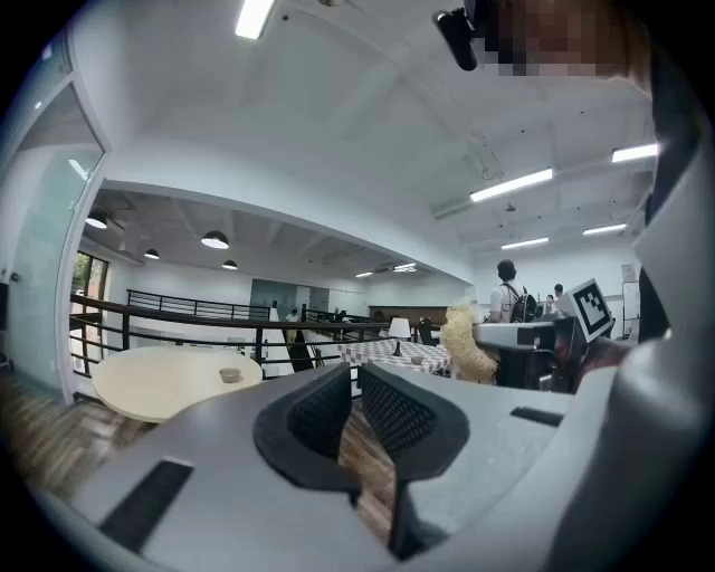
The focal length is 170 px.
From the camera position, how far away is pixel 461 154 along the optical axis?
209.1 centimetres

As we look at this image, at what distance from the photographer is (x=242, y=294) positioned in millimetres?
6286

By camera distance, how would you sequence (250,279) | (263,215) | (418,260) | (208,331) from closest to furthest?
(263,215) < (418,260) < (208,331) < (250,279)

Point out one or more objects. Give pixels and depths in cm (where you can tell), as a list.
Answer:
- bowl [230,377]: 69.0 cm
- backpack [528,304]

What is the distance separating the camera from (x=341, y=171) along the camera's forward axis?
225.0 centimetres

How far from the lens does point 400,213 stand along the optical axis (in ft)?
9.722

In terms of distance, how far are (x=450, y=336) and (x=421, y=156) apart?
10.615 ft

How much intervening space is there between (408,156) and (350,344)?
306.4 cm

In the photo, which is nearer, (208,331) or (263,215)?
(263,215)

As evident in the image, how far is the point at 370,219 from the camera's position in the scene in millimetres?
2470

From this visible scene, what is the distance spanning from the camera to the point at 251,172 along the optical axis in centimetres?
149.2

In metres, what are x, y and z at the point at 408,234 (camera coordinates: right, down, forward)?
(0.984, -0.914, 3.033)

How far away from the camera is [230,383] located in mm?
675

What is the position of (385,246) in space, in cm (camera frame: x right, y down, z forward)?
(46.9, -56.8, 259.0)

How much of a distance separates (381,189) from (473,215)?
101.78 inches

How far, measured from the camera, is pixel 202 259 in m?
5.176

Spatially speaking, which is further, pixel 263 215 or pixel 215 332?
pixel 215 332

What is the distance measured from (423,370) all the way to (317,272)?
24.027ft
